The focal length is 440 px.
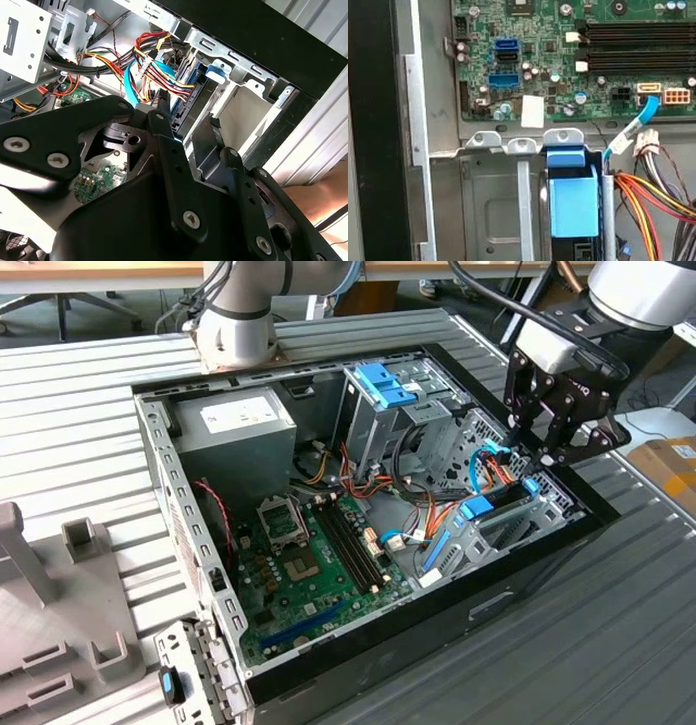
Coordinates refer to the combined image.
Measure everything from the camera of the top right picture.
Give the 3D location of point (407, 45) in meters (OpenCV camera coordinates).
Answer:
(-0.044, -0.033, 0.188)

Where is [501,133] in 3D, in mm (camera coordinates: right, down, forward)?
(-14, 3, 343)

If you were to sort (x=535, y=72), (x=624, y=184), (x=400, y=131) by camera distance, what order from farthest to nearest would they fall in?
(x=535, y=72) → (x=624, y=184) → (x=400, y=131)

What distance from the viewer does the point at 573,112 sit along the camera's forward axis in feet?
1.073

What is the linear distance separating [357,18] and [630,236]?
0.802 feet

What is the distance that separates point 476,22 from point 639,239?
0.204m

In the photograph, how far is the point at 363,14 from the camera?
18.4 cm

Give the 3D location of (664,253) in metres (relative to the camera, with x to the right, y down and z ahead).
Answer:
(0.111, 0.097, 0.327)

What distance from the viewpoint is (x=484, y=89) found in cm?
32.7

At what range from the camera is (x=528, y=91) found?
1.094 feet

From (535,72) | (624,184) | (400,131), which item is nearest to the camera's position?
(400,131)

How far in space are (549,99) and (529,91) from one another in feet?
0.051

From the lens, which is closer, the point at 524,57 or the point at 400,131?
the point at 400,131

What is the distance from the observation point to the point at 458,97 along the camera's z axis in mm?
342

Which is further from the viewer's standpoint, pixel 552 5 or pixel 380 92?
pixel 552 5

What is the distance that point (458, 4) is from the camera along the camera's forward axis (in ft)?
1.121

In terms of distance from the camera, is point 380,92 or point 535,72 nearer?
point 380,92

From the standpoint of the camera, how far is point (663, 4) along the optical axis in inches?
12.82

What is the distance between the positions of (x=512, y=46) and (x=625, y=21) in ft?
0.276

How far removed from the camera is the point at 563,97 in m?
0.331

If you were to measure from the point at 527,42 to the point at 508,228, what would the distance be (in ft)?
0.468

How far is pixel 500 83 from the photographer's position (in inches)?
13.17

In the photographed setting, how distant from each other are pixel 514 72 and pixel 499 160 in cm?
6.9
